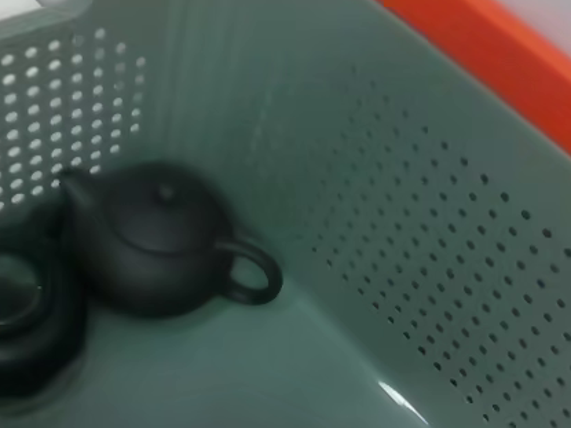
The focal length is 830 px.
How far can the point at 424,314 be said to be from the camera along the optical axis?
1.221ft

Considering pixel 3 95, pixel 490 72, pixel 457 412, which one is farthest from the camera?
pixel 457 412

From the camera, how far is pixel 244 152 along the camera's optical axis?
41.1cm

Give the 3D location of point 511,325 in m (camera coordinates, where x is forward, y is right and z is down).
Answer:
(0.338, 0.091, 0.045)

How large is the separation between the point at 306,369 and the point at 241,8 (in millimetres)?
173

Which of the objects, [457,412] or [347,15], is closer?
[347,15]

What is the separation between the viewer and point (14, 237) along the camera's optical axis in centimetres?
36.9

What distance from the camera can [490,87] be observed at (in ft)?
0.965

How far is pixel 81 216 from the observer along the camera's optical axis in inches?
14.96

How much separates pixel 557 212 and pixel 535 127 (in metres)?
0.032

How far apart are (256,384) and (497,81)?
185mm

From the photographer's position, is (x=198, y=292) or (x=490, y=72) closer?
(x=490, y=72)

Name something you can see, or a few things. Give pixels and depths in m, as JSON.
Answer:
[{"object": "black teapot", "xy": [158, 242], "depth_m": 0.375}]

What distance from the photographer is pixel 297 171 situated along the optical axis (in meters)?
0.389

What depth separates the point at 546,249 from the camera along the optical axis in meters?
0.308

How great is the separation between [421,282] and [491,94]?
10.0 cm

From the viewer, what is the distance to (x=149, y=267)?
373 millimetres

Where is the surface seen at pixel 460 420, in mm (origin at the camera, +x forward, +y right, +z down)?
(386, 81, 96)
